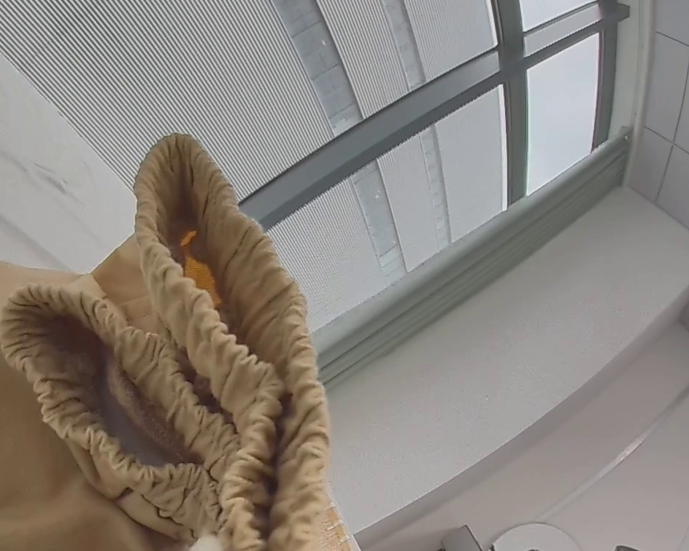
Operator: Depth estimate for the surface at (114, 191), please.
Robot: About 31.4in.
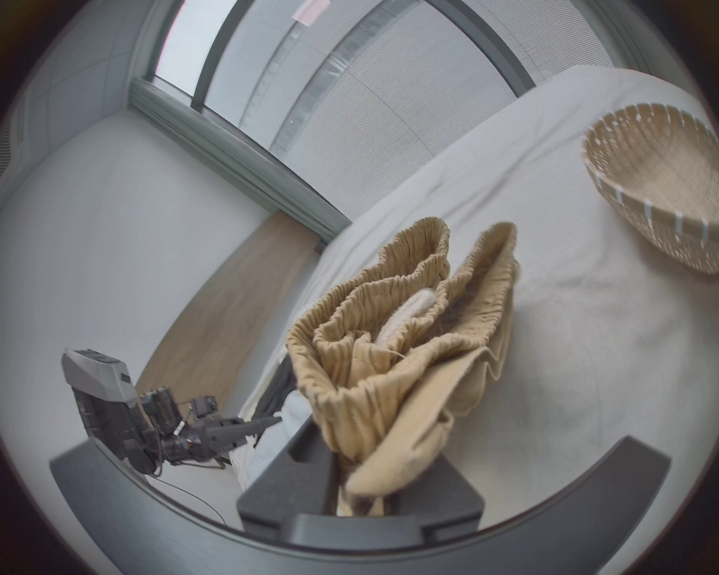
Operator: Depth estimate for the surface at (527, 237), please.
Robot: About 8.5in.
